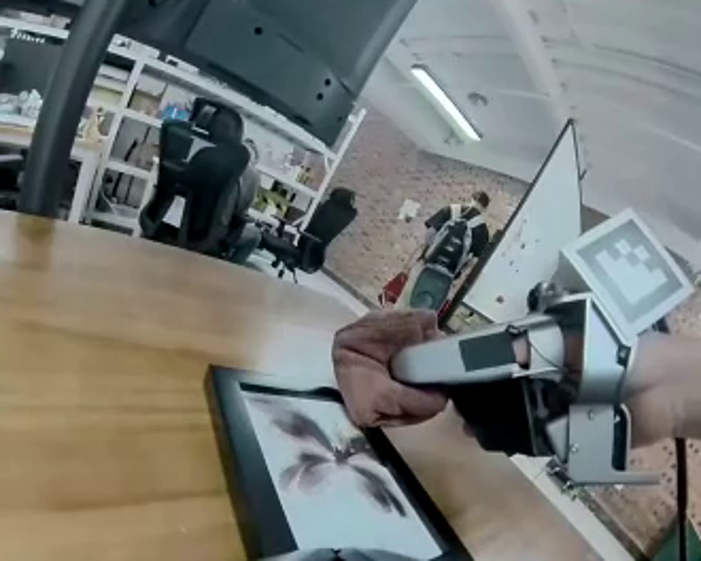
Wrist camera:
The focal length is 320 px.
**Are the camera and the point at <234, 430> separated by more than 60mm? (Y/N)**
Y

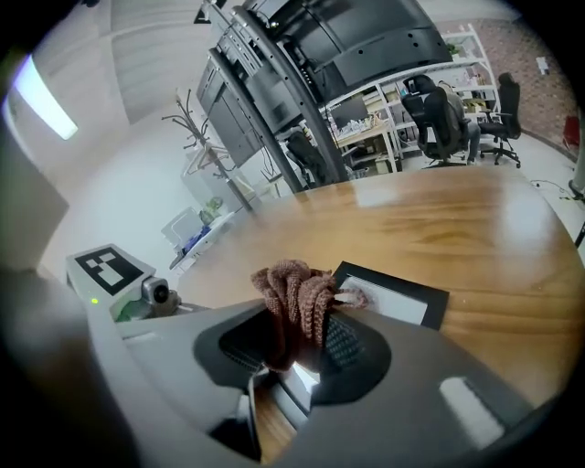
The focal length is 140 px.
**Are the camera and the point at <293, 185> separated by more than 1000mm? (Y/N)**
N

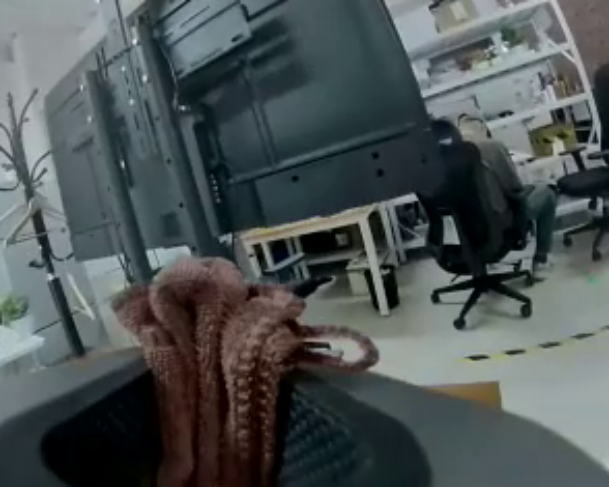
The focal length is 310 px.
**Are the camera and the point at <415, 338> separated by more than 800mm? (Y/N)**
Y

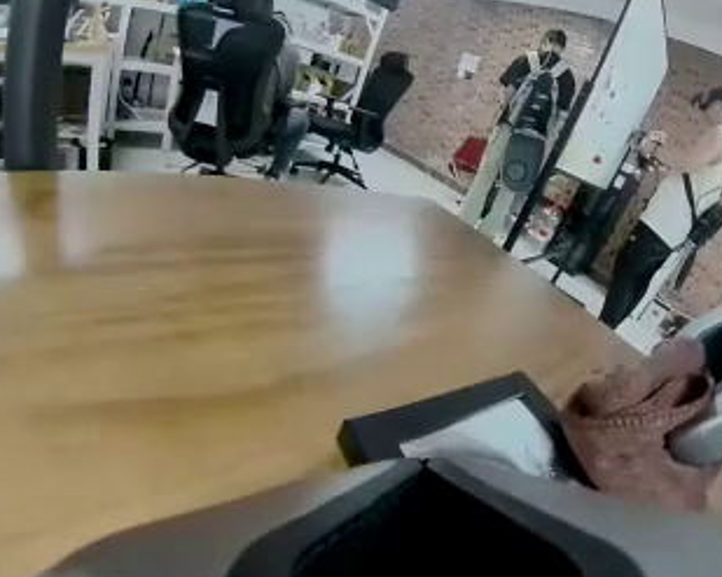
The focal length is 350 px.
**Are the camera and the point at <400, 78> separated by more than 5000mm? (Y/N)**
N

